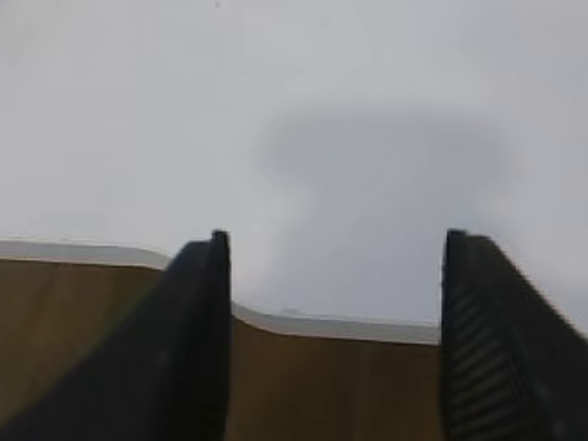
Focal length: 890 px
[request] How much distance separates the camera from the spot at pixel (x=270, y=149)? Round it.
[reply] 15 inches.
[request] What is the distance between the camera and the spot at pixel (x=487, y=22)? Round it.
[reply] 16 inches.
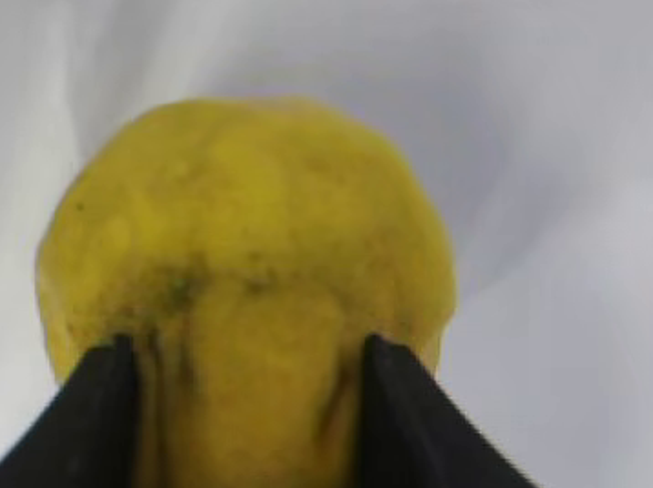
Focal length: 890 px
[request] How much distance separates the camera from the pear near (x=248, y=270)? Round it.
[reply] 4 inches.
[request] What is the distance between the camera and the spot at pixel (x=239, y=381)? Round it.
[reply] 4 inches.
